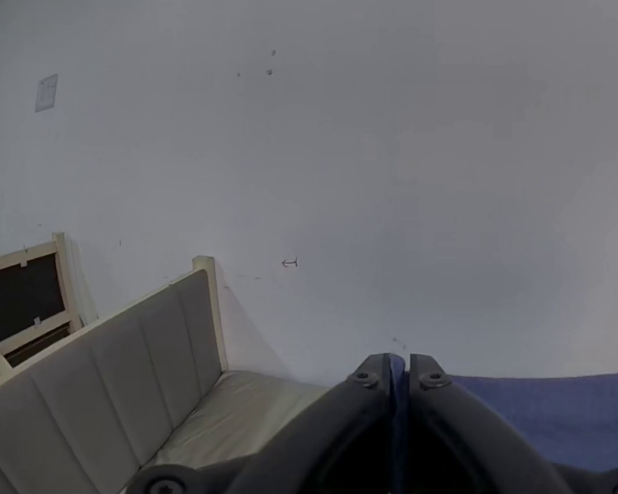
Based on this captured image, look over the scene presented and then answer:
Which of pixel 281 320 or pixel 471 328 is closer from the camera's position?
pixel 471 328

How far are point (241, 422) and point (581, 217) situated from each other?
3.606ft

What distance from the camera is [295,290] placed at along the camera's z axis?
3.181 ft

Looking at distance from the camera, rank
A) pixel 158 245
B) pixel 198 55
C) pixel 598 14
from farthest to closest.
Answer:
1. pixel 158 245
2. pixel 198 55
3. pixel 598 14

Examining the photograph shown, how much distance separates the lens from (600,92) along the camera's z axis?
55.9 cm

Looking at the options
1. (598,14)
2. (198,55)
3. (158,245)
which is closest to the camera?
(598,14)

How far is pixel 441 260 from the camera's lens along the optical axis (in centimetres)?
81.5

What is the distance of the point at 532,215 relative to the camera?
2.325 feet

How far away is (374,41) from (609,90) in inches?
26.60

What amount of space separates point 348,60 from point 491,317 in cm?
81.0

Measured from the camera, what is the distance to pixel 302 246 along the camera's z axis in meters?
0.93

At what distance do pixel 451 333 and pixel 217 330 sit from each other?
739 mm

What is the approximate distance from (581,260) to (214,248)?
109.0 cm

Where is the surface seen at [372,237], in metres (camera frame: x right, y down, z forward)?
(0.166, -0.026, 0.860)

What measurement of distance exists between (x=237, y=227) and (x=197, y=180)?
19.7 cm

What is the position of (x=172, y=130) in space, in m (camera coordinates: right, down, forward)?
(-0.462, -0.357, 0.990)

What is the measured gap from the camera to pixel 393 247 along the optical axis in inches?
33.39

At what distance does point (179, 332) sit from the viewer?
0.88 meters

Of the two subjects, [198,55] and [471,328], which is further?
[198,55]

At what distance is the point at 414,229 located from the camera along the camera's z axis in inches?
32.26

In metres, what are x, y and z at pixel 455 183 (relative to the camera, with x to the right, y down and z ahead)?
(0.363, -0.159, 0.758)

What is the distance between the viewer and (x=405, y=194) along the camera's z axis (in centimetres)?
80.6

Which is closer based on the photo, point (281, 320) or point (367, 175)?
point (367, 175)
